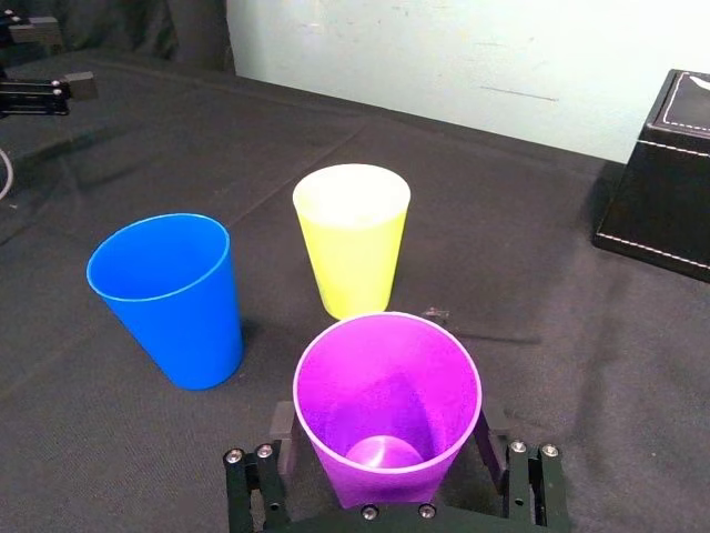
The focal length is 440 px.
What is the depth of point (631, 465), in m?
0.207
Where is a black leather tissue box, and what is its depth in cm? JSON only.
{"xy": [666, 178], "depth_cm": 27.5}
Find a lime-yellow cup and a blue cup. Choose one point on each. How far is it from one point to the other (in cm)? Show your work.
Lime-yellow cup: pixel (351, 239), depth ≈ 22.0 cm
Blue cup: pixel (165, 298), depth ≈ 18.1 cm
Offset across the image ≈ 8.1 cm
Depth offset = 22.0 - 18.1 = 3.9 cm
Distance = √(offset across the image² + depth offset²) = √(8.1² + 3.9²) = 9.0 cm
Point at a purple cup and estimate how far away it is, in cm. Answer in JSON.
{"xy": [385, 404], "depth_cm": 19.0}
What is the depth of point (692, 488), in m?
0.199
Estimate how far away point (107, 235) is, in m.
0.351
